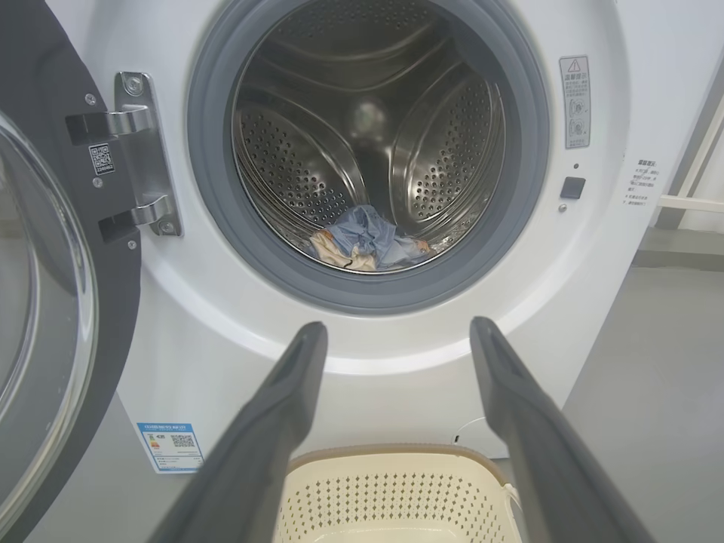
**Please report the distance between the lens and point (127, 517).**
50.3 cm.

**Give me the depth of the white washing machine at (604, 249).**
37.2 cm.

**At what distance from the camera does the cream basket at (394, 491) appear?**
47.4 cm.

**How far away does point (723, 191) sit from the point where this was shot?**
125.6 cm.

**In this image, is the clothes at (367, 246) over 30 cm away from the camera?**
Yep.

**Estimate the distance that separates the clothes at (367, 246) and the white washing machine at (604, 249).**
29.0 cm.

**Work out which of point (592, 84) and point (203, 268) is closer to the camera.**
Point (592, 84).

